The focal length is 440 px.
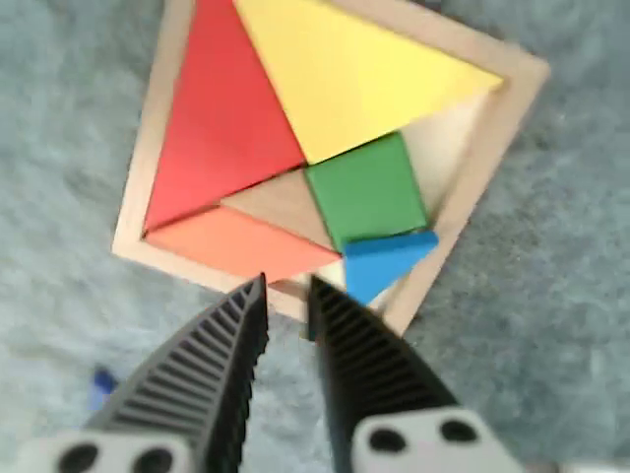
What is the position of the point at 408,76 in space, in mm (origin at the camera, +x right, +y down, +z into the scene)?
(31, -52, 145)

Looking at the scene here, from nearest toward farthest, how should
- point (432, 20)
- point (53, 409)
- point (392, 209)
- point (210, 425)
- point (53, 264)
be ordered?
point (210, 425) → point (432, 20) → point (392, 209) → point (53, 264) → point (53, 409)

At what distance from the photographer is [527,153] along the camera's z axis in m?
0.160

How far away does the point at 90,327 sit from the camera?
0.199 meters

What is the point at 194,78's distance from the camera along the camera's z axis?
14.9 centimetres

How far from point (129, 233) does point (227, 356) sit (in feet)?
0.319

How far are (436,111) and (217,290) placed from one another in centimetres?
11.2

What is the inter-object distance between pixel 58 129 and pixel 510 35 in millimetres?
164

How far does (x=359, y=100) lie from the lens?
0.148m

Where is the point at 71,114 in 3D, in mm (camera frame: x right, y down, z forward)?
(-89, -45, 165)

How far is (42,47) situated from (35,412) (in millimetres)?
169

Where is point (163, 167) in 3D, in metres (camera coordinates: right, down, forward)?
(-0.054, -0.025, 0.161)

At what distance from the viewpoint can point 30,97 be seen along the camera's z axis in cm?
16.4

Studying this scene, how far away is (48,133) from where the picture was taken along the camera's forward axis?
16.9 centimetres

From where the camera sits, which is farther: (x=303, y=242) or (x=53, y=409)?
(x=53, y=409)

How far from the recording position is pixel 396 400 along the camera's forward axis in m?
0.083

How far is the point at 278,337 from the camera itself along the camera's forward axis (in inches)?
7.69

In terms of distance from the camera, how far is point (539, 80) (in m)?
0.144

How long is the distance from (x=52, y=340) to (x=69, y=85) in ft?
0.373

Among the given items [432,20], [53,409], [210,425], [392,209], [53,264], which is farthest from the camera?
[53,409]

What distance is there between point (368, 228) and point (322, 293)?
0.177 feet

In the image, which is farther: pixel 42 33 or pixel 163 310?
pixel 163 310

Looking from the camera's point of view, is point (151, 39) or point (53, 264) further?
point (53, 264)
